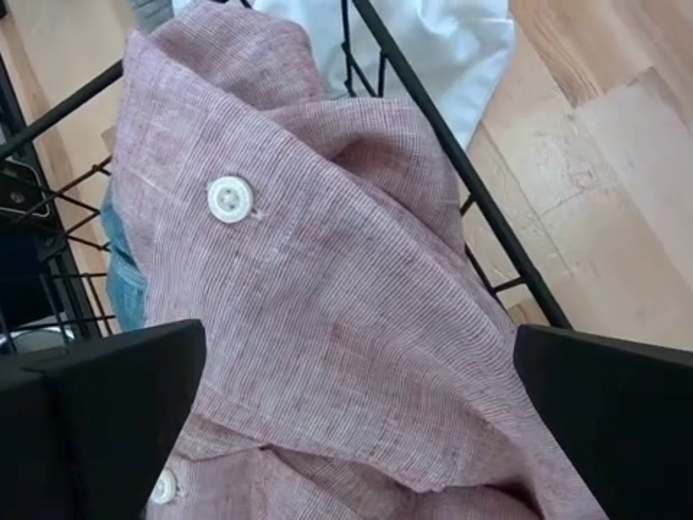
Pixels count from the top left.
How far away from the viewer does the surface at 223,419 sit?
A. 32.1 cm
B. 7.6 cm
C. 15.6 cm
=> C. 15.6 cm
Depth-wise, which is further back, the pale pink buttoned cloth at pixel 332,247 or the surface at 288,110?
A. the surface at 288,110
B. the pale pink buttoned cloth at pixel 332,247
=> A. the surface at 288,110
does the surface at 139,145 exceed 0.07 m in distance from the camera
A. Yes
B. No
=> A. Yes
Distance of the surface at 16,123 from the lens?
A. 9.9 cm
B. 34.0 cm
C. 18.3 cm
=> B. 34.0 cm
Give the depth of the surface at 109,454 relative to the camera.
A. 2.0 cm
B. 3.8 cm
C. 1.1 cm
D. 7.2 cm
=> D. 7.2 cm
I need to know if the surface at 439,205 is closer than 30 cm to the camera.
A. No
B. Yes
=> B. Yes
